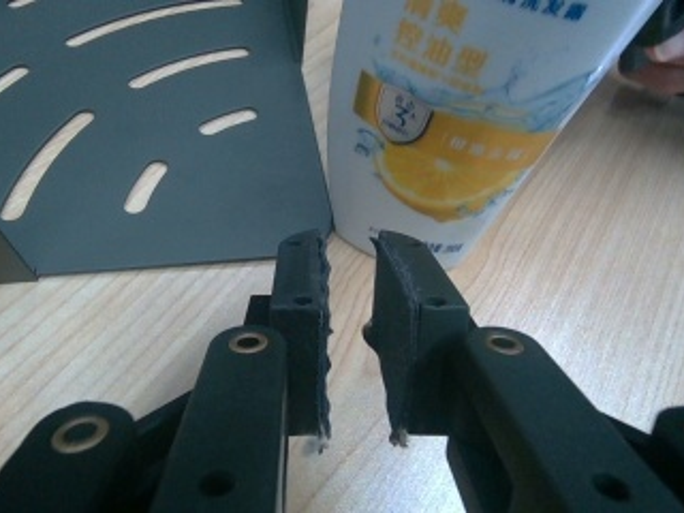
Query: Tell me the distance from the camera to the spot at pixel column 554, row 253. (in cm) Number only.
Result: 18.2
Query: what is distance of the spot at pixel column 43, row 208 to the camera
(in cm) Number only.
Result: 15.4
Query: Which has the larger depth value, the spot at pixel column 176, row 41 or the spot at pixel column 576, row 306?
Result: spot at pixel column 176, row 41
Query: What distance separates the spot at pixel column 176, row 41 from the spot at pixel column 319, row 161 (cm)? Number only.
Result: 9.5
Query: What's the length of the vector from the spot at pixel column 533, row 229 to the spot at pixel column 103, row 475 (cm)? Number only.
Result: 17.4
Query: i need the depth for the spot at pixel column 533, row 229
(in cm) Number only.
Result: 18.6
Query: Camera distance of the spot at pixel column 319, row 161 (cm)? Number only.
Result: 18.5
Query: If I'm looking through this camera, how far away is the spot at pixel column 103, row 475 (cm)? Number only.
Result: 4.9
